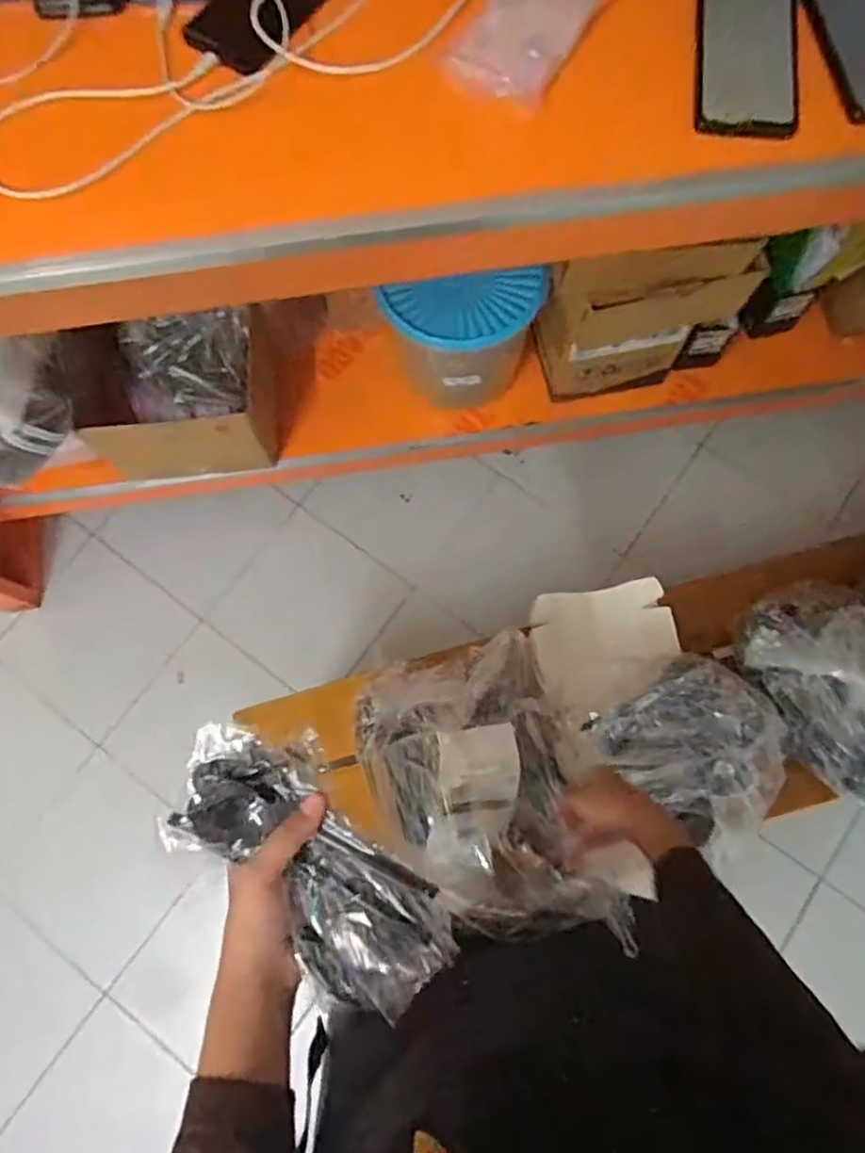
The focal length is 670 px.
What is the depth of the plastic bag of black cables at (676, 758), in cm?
74.3
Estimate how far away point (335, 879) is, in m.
0.375
